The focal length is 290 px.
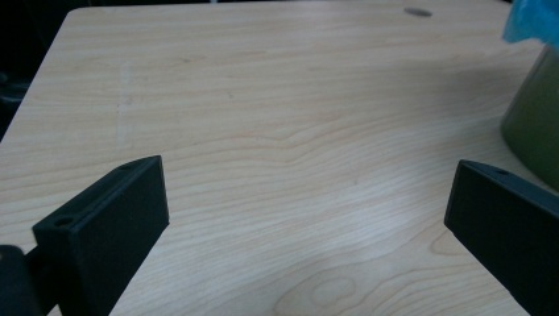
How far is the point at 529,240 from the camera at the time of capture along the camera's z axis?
0.219 ft

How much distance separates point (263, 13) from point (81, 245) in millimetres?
460

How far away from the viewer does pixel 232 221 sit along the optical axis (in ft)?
0.57

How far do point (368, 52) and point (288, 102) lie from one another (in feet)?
0.54

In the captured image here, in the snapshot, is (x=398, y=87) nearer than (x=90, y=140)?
No

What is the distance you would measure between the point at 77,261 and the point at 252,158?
160mm

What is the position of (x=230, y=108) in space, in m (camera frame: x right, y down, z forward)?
(-0.044, -0.045, 0.257)

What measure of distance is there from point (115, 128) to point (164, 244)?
0.394 feet

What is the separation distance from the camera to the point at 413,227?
0.18 m

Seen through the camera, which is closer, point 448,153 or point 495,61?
point 448,153

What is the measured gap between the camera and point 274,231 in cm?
17.0

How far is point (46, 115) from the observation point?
23.5 cm

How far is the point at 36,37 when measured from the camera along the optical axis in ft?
3.75

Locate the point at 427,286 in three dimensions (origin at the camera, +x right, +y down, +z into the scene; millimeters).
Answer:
(79, 68, 152)

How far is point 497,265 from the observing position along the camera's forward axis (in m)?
0.07

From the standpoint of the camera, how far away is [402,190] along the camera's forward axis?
7.86 inches

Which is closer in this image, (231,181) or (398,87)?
(231,181)
